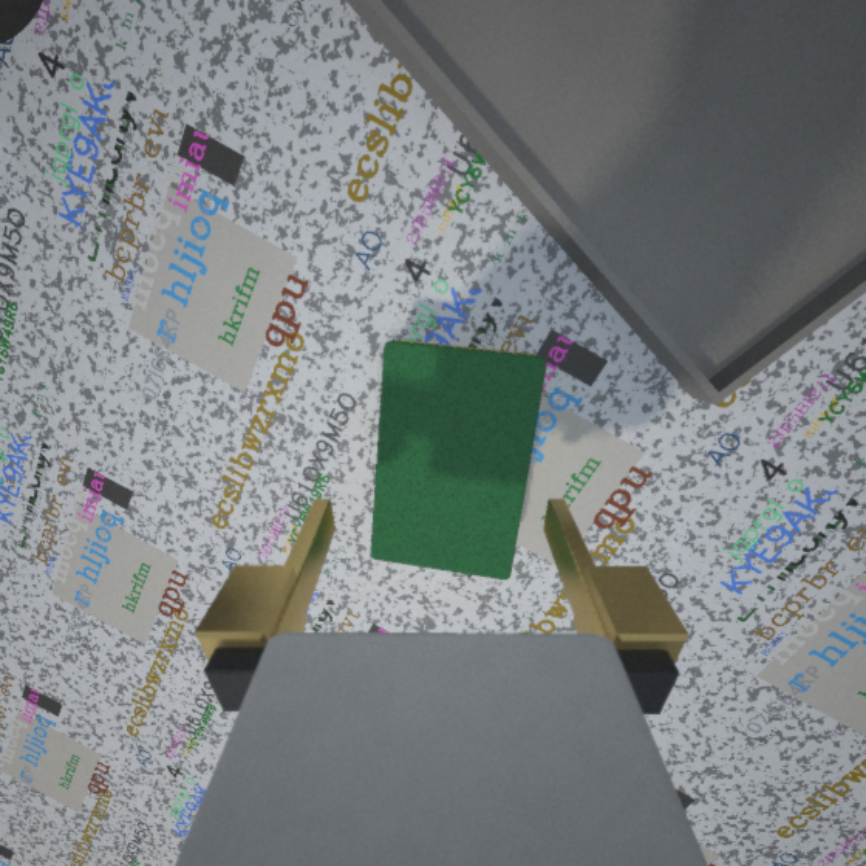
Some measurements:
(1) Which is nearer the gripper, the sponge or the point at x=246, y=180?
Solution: the sponge
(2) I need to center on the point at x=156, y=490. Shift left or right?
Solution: left
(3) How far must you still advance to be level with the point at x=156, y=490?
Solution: about 0.06 metres
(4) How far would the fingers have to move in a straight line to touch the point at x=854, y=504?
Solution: about 0.18 metres
